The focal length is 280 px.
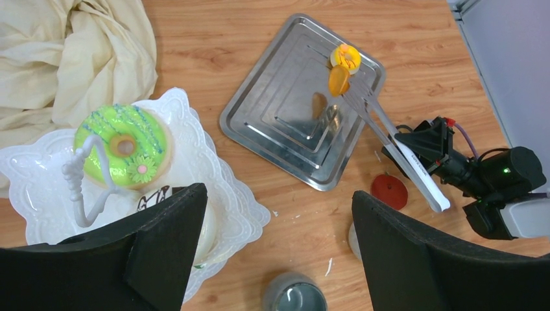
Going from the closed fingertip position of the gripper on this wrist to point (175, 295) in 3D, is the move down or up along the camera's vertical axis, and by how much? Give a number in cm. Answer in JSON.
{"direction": "down", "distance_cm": 3.5}

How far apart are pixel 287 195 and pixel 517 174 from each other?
36.7cm

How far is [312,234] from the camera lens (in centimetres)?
51.5

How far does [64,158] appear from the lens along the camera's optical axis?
21.6 centimetres

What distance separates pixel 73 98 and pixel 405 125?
2.036 feet

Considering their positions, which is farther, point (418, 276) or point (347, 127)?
point (347, 127)

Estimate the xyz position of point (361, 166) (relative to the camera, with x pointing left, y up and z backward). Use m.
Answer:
(-0.168, -0.017, -0.578)

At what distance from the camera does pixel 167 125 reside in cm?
24.2

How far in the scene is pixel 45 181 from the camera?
0.696 feet

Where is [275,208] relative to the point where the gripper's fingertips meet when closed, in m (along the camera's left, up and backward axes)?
(0.007, -0.074, -0.363)

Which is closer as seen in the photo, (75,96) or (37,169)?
(37,169)

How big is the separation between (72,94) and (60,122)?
42mm

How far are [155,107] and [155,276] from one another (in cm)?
18.4

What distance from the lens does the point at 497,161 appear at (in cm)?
44.5

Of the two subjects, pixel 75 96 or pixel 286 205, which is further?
pixel 286 205

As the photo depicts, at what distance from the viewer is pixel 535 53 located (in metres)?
0.685

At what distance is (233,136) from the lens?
1.703 ft

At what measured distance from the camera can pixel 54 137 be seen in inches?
8.58

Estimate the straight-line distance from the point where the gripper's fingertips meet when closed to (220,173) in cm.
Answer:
10.6

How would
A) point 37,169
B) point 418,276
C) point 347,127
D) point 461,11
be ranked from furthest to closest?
1. point 461,11
2. point 347,127
3. point 37,169
4. point 418,276

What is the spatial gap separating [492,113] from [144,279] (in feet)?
2.867

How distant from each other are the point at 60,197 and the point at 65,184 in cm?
1.0

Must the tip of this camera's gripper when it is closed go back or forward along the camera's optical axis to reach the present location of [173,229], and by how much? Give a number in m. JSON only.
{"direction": "back", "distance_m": 0.044}

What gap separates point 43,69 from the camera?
0.417 m

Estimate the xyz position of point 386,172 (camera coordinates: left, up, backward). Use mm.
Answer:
(-224, -30, -588)

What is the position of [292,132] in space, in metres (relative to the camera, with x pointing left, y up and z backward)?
(-0.026, 0.052, -0.559)

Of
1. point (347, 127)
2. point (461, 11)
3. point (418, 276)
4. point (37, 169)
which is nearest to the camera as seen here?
point (418, 276)
